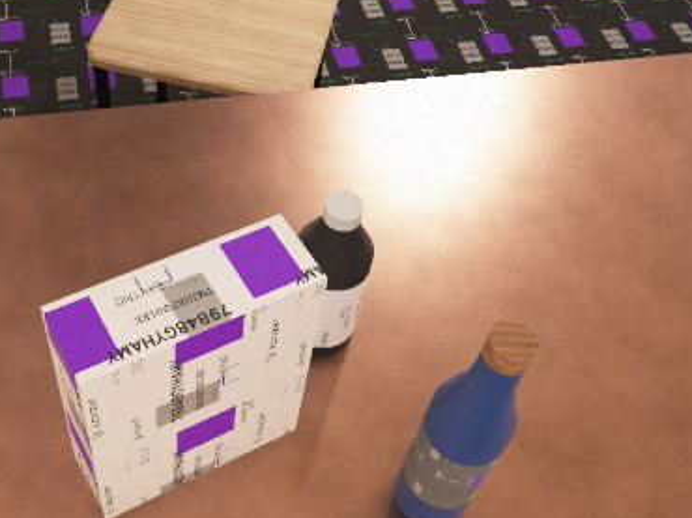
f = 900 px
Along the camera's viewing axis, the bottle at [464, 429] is 60.3 centimeters out.
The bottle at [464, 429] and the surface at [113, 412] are 23.1 centimeters apart.
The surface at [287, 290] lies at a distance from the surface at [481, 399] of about 14.3 centimeters.
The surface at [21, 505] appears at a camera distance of 67.6 centimeters.
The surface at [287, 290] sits 57.4 centimeters from the camera.
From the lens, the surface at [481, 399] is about 58.7 centimeters away.
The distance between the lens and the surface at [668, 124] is 105.8 centimeters.
